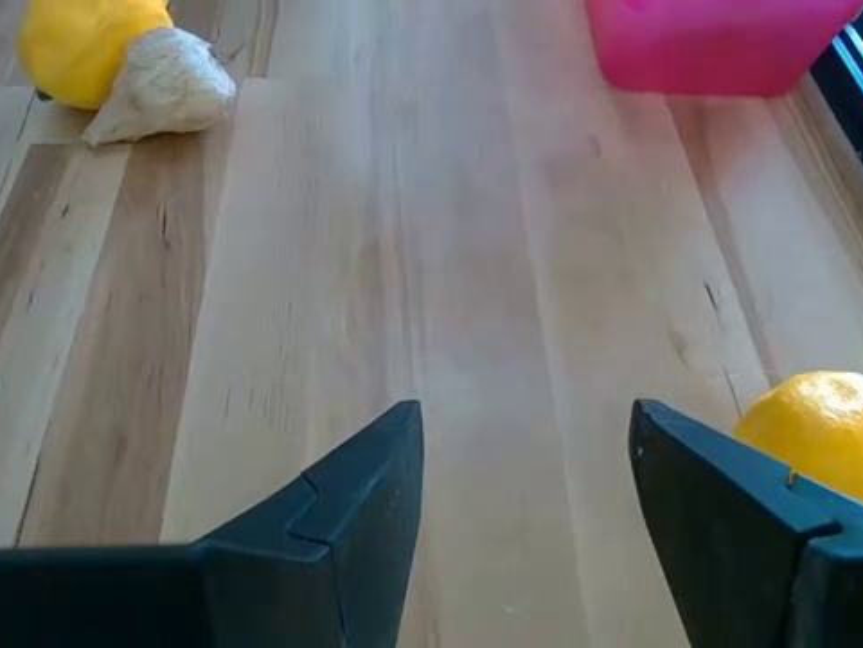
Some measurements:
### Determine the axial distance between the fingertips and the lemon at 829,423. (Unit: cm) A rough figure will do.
6

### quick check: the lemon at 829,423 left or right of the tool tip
right

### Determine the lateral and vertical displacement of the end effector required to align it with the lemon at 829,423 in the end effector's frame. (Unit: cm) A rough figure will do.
right by 9, down by 3

